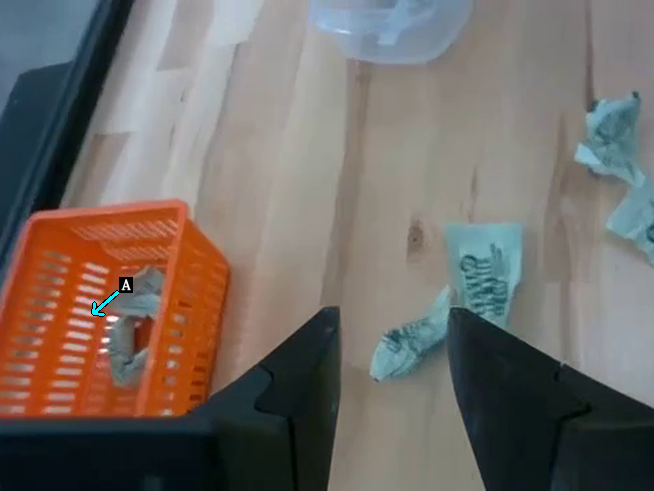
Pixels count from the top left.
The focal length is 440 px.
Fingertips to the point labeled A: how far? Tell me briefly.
23.3 centimeters, roughly.

